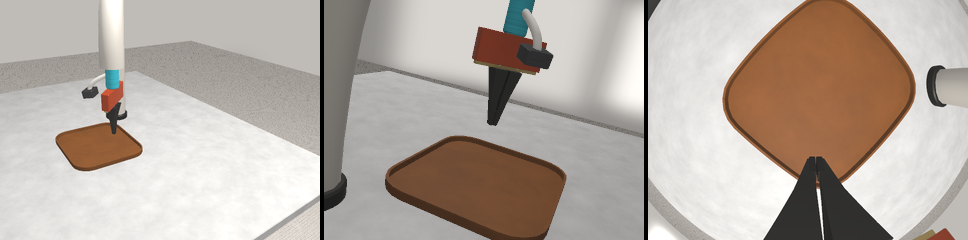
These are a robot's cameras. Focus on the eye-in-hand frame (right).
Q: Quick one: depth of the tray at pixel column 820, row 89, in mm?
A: 191 millimeters
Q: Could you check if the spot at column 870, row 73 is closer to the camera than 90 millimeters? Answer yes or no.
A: no
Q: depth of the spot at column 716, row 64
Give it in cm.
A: 17.8 centimeters
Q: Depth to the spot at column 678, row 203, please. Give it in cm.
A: 23.7 centimeters
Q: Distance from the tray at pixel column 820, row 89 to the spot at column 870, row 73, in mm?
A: 84 millimeters
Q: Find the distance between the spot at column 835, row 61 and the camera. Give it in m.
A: 0.184 meters
